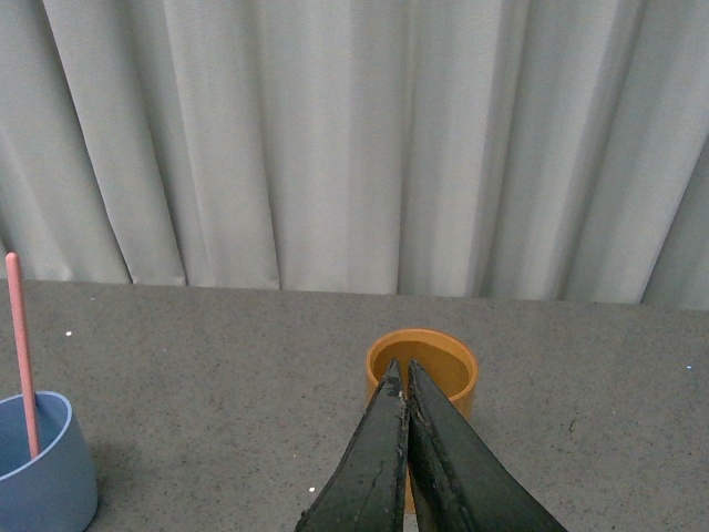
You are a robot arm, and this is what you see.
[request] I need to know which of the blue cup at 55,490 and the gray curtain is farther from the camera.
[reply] gray curtain
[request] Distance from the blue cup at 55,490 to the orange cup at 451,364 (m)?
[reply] 0.29
